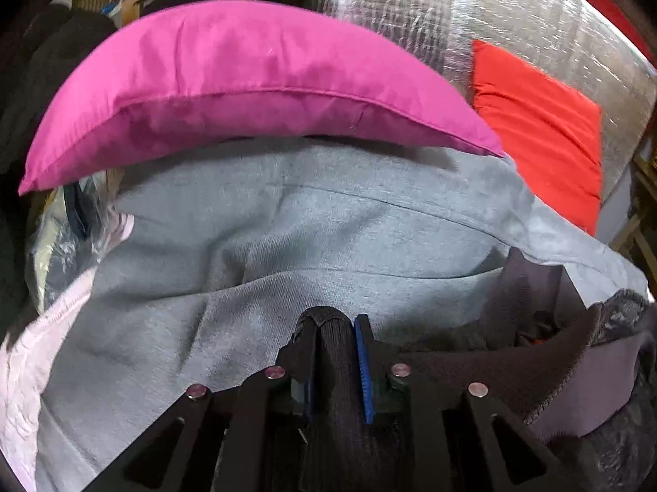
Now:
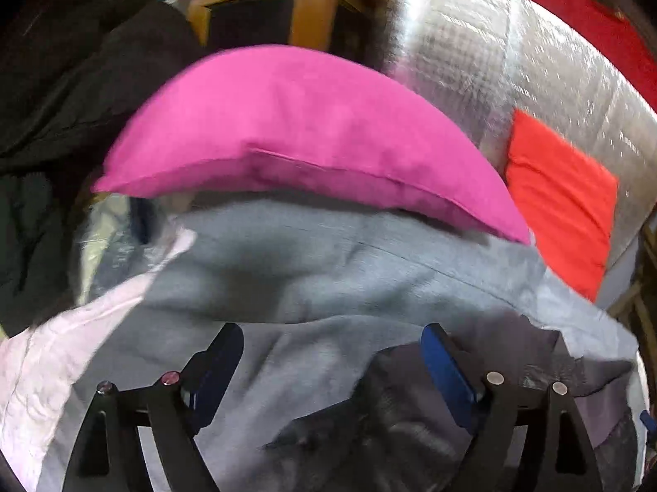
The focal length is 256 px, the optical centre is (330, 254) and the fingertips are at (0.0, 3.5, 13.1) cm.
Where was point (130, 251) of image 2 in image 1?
[74, 249]
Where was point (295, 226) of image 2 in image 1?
[216, 182]
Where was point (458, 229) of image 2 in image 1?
[406, 149]
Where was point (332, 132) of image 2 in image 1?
[205, 57]
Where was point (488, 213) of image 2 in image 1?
[433, 114]
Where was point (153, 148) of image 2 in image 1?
[54, 136]
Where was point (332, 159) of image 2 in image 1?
[207, 84]
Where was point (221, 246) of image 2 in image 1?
[151, 222]
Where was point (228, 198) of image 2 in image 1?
[151, 171]
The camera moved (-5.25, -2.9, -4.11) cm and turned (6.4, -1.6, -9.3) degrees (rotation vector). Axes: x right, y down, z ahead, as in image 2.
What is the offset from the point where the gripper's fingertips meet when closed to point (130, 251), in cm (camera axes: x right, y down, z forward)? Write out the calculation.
Match in image 1: (74, 249)
Lens distortion: too large to triangulate
Depth by eye ≈ 23.0 cm
Right of the camera ≈ -23.3 cm
Down from the camera ≈ -0.3 cm
From the fingertips = (right, down, depth) − fingertips = (-23.3, -0.3, 23.0) − (0.0, 3.5, 13.1) = (-23.3, -3.8, 9.9) cm
Between the fingers? no
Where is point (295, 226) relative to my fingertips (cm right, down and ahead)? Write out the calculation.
Match in image 1: (216, 182)
Lens distortion: too large to triangulate
Depth by eye ≈ 26.1 cm
Right of the camera = (x − centre x) × depth ÷ focal length = (295 − 330) × 26.1 ÷ 256 = -3.6 cm
Down from the camera = (y − centre y) × depth ÷ focal length = (226 − 254) × 26.1 ÷ 256 = -2.9 cm
From the fingertips = (right, down, depth) − fingertips = (-3.6, -2.9, 26.1) − (0.0, 3.5, 13.1) = (-3.6, -6.4, 13.0) cm
Between the fingers? no
